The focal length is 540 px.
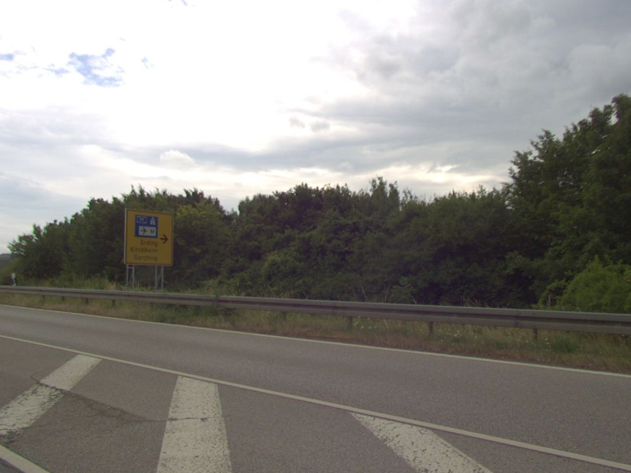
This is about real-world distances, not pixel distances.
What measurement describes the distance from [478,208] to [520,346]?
14.2 metres

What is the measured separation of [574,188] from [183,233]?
21205 mm

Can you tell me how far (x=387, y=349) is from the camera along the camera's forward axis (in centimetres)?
972

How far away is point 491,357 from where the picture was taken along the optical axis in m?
8.62

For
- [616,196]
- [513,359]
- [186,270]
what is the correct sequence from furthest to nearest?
[186,270] → [616,196] → [513,359]

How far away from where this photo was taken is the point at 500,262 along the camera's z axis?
846 inches

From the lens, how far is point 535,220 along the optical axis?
22714 millimetres

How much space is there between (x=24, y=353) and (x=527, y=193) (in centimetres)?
2040

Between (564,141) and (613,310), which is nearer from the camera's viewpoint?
(613,310)

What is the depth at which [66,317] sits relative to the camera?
669 inches

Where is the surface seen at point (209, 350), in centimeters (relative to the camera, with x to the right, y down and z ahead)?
(-193, 202, 974)

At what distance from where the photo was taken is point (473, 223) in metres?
22.2

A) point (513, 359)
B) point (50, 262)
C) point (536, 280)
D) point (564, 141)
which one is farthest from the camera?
point (50, 262)

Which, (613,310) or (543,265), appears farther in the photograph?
(543,265)

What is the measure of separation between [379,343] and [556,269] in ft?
38.7

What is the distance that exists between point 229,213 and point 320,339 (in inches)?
1125

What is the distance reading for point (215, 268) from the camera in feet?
96.2

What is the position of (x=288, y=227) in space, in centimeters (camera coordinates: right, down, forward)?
(-146, -44, 2907)

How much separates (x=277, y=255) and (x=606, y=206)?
47.5ft

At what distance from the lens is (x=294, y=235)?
27087mm

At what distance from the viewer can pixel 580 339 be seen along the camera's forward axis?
28.5 ft

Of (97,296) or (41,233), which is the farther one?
(41,233)

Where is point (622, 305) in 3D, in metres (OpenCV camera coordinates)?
(5.42, 1.18, 9.60)
